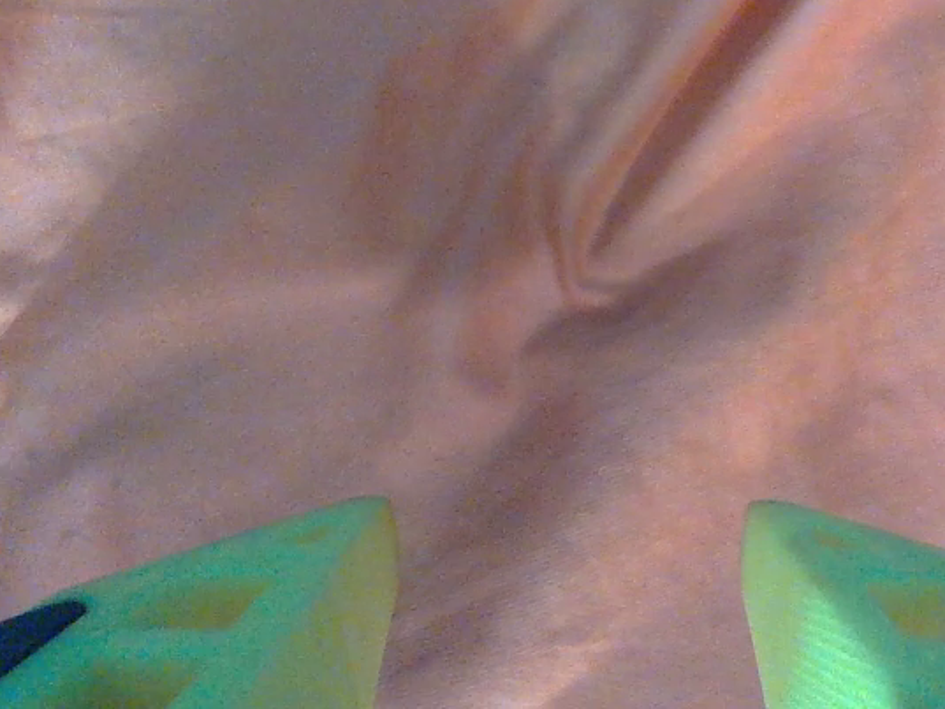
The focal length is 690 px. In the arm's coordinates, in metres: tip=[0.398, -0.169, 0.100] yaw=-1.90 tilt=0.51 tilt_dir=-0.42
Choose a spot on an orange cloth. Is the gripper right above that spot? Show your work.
Orange cloth: at (521, 219)
Spot straight below the gripper: (553, 428)
Offset right in the image ≈ -0.008 m
Offset up in the image ≈ 0.055 m
Image right, in the arm's axes = (cos(yaw), sin(yaw)) = (cos(-1.90), sin(-1.90)) = (-0.323, -0.946)
Image up, in the arm's axes = (-sin(yaw), cos(yaw)) = (0.946, -0.323)
Move = offset right · image right + offset up · image up = -0.008 · (-0.323, -0.946) + 0.055 · (0.946, -0.323) = (0.055, -0.010) m
New position = tip + move = (0.398, -0.169) + (0.055, -0.010) = (0.453, -0.179) m
Length of the move = √(0.055² + (-0.010)²) = 0.056 m
Lined up (within 0.02 m)? 0.056 ≥ 0.02, so no
